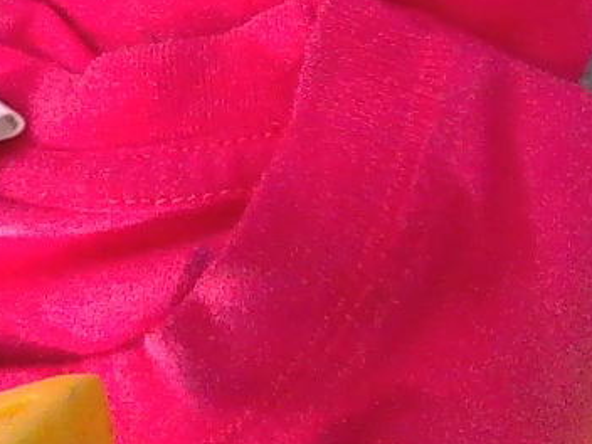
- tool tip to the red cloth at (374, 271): 0.019 m
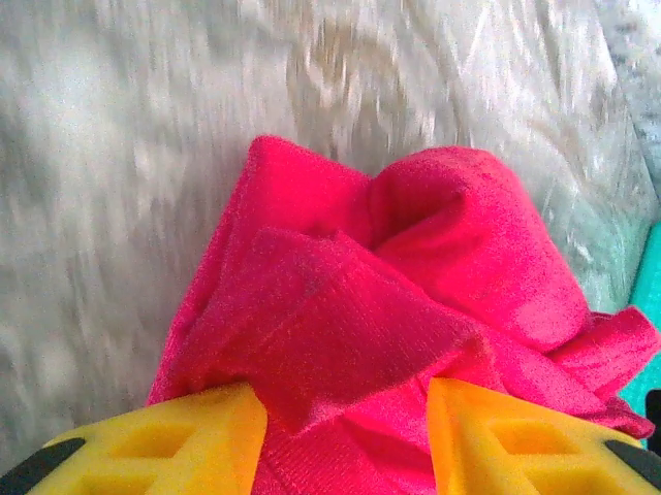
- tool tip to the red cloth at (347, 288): 0.034 m
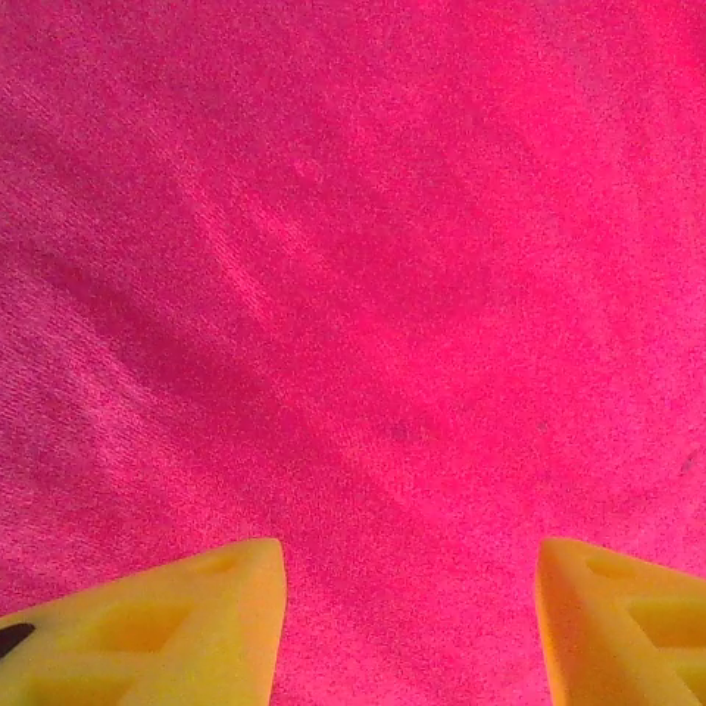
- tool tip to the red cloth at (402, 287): 0.068 m
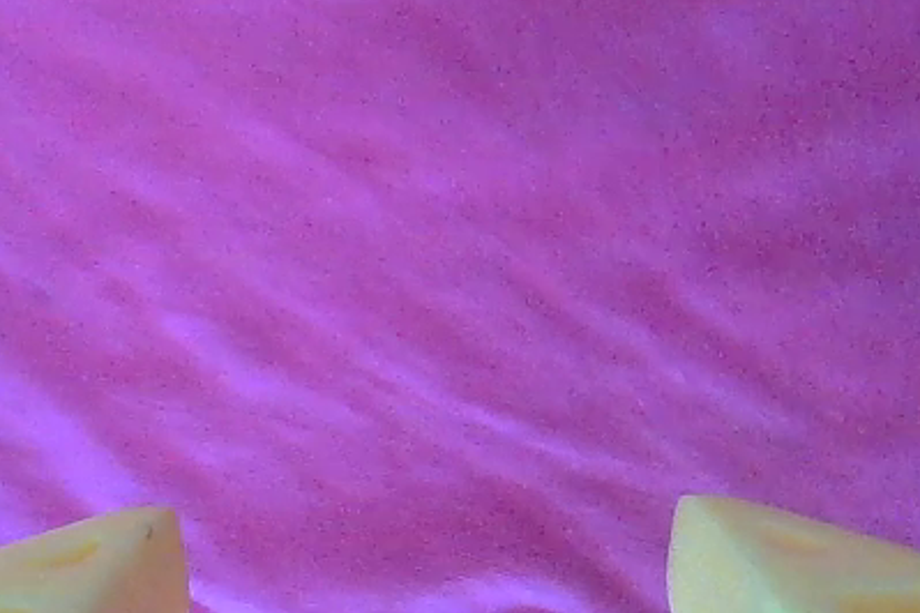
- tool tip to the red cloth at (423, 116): 0.069 m
